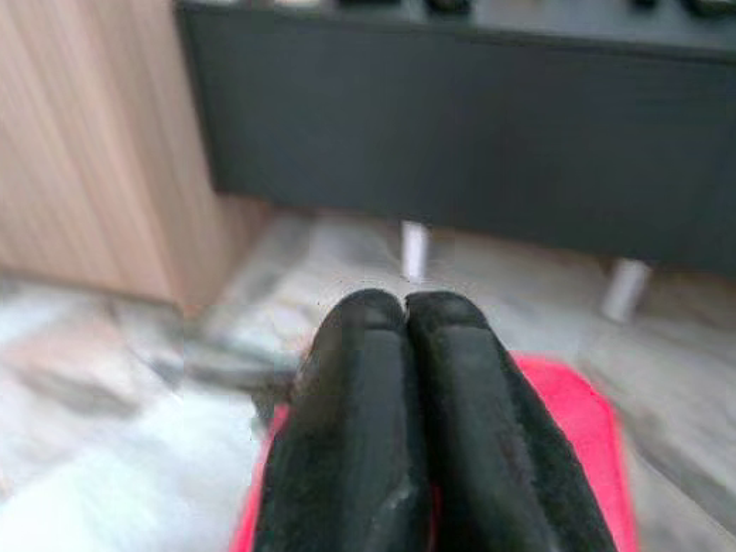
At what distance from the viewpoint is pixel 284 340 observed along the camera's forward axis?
3.482 feet

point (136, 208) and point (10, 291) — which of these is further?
point (10, 291)

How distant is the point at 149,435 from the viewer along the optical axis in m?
0.92

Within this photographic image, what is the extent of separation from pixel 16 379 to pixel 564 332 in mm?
982

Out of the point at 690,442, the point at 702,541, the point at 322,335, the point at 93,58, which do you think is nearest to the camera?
the point at 322,335

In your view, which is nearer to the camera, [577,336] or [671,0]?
[671,0]

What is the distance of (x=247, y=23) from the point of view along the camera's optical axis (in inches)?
31.58

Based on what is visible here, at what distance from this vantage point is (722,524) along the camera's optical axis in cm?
81.8

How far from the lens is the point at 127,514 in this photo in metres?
0.83

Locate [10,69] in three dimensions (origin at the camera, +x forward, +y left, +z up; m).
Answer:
(0.752, 0.470, 0.271)

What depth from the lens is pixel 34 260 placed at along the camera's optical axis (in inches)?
40.98

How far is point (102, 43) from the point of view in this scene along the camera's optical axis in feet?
2.31

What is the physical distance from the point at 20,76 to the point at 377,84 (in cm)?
47.7

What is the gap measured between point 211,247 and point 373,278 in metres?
0.33

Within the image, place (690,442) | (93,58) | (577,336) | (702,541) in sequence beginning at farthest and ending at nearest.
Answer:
(577,336) > (690,442) > (702,541) > (93,58)

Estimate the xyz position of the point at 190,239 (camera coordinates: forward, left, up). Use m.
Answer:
(0.980, 0.303, 0.062)

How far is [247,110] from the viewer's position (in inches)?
35.29

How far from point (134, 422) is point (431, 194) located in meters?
0.61

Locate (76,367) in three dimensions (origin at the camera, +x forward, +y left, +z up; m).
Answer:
(1.013, 0.515, -0.163)

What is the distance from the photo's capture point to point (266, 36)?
0.81 meters

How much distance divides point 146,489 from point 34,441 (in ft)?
0.71

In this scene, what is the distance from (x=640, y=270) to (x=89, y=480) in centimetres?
95.4

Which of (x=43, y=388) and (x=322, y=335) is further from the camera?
(x=43, y=388)
